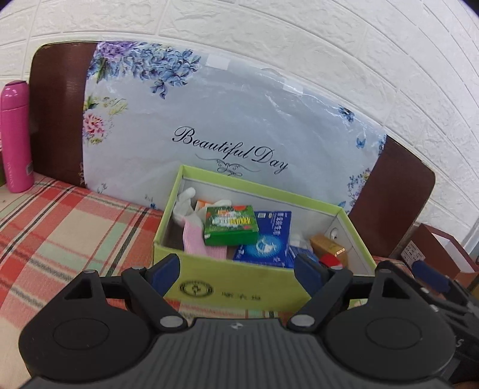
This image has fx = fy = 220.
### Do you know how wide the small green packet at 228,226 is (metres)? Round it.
0.06m

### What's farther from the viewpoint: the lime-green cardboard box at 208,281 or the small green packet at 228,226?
the small green packet

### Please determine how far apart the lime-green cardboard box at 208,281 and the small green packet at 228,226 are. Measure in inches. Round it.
3in

